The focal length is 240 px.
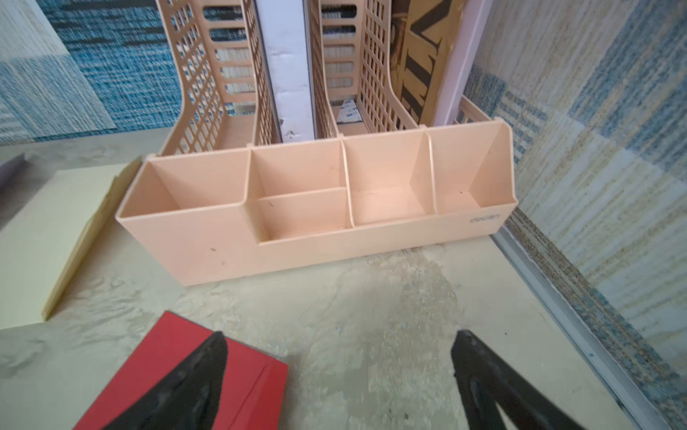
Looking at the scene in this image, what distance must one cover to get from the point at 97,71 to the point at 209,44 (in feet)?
0.663

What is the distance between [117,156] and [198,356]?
1.415ft

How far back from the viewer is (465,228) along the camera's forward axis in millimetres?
242

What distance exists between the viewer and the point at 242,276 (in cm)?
23.0

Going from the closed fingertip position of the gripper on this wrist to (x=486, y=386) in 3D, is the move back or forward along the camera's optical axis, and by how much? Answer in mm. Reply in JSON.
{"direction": "back", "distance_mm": 19}

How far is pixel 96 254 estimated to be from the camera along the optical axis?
0.254m

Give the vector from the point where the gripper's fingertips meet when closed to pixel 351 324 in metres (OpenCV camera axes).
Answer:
(0.010, 0.038, 0.111)

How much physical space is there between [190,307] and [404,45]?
32.5 centimetres

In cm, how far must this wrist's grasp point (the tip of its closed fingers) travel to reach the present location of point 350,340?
11.3

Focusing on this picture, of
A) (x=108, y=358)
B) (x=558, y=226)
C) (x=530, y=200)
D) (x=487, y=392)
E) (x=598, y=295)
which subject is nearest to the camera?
(x=487, y=392)

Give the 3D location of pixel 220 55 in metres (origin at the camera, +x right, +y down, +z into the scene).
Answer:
(-0.197, -0.242, 0.398)

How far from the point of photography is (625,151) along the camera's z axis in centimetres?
18.7

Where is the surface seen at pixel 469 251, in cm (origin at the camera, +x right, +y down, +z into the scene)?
(13.8, 3.8, 25.5)

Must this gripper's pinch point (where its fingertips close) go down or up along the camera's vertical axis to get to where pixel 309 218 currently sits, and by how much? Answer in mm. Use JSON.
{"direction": "up", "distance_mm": 45}

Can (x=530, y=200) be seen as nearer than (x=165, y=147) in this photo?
No

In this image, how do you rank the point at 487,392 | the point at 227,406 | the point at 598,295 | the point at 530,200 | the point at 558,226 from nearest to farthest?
the point at 487,392 → the point at 227,406 → the point at 598,295 → the point at 558,226 → the point at 530,200

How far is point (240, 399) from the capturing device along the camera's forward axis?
172 mm

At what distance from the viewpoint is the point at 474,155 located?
250mm

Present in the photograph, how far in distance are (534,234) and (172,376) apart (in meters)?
0.334

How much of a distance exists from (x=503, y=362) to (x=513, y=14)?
1.109 ft

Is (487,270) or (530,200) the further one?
(530,200)

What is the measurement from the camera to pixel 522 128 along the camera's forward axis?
27.0 cm

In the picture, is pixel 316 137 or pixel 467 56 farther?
pixel 316 137

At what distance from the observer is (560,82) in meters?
0.226

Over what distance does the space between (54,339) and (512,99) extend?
0.494m

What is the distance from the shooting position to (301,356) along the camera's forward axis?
19.1 centimetres

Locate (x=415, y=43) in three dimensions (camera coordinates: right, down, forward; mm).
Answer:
(76, -157, 239)
